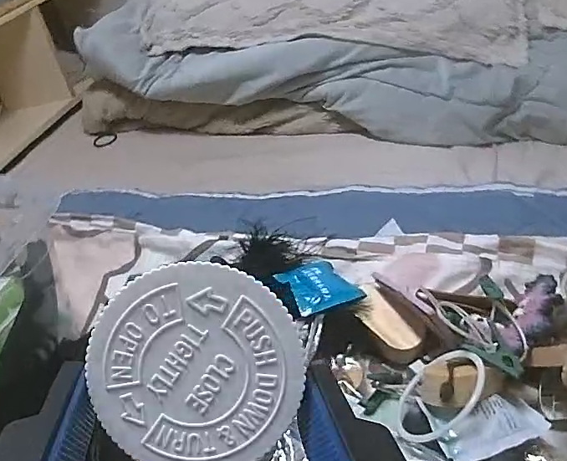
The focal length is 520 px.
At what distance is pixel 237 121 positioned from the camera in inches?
31.13

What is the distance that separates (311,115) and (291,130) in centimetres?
4.5

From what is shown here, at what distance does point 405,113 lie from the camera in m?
0.645

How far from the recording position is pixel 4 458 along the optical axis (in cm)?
7.4

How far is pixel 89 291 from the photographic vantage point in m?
0.586

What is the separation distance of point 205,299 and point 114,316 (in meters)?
0.019

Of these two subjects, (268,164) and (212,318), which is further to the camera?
(268,164)

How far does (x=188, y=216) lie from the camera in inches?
26.82

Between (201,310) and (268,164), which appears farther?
(268,164)

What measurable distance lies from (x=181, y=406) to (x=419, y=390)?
0.287 metres

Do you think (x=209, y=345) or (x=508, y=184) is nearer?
(x=209, y=345)

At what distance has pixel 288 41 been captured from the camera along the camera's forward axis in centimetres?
69.0

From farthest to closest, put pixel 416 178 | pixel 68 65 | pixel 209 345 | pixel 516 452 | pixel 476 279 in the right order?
1. pixel 68 65
2. pixel 416 178
3. pixel 476 279
4. pixel 516 452
5. pixel 209 345

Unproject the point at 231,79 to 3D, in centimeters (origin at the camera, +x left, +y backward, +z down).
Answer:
(7.1, -72.2, -21.6)

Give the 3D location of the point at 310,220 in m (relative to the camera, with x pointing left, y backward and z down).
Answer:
(-0.032, -0.610, -0.012)

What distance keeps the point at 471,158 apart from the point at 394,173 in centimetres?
10.2

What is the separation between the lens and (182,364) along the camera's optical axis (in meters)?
0.101

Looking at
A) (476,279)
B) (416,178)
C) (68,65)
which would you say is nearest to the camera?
(476,279)

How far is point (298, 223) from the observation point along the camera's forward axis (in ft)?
2.012

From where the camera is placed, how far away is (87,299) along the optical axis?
577mm

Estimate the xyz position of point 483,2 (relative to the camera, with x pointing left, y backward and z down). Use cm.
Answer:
(-25.7, -56.4, -27.5)

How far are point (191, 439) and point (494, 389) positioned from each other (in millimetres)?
299

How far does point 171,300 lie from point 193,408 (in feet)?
0.075
